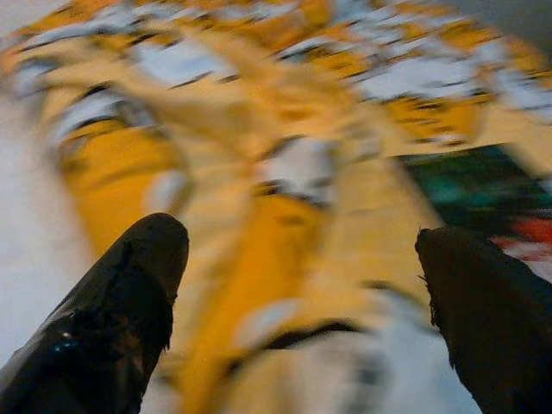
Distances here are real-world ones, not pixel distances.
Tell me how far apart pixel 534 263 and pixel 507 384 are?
0.756 feet

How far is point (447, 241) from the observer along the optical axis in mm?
91

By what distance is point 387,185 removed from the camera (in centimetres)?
29.8

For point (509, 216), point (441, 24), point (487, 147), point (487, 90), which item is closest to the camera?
point (509, 216)

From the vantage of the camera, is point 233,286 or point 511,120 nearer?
point 233,286

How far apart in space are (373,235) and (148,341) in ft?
0.581

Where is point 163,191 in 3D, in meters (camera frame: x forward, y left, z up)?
(0.233, 0.074, 0.009)

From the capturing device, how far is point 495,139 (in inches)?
14.78

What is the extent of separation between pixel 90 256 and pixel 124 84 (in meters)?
0.145

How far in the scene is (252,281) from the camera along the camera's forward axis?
192mm

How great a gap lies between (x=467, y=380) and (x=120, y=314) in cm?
7.5

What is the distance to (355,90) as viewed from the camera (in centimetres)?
45.5

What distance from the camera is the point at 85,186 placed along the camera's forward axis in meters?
0.230

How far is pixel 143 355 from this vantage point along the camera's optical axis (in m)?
0.068

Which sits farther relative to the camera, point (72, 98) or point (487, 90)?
point (487, 90)

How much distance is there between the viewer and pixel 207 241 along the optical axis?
0.220 m

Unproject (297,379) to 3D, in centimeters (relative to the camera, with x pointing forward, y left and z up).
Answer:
(15.4, -1.0, -7.6)

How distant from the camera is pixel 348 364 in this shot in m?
0.151

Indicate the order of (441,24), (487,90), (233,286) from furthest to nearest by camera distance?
(441,24)
(487,90)
(233,286)

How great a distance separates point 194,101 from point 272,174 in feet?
0.340

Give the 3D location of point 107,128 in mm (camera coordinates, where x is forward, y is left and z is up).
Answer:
(261, 125, 57)

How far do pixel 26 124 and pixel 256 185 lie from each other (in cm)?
29.4
